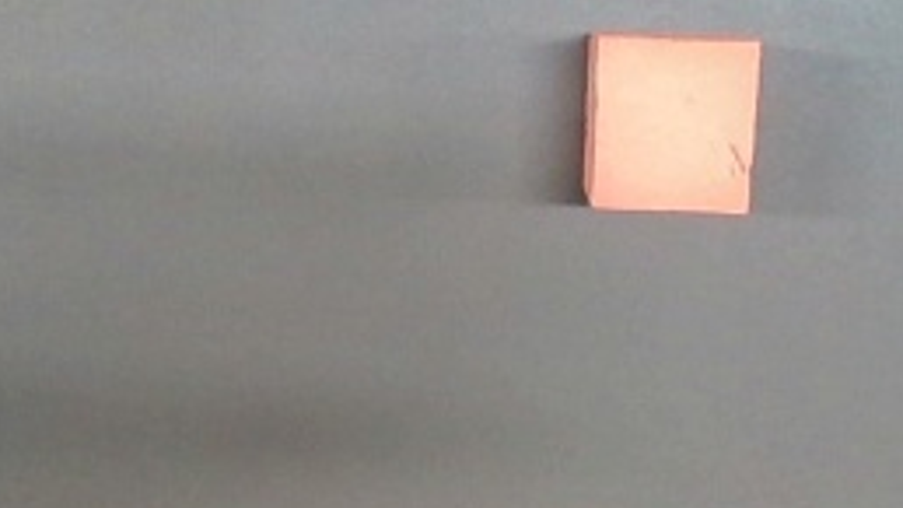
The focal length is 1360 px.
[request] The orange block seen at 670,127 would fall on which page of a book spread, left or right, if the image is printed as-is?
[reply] right
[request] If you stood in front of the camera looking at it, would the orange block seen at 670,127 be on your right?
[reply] no
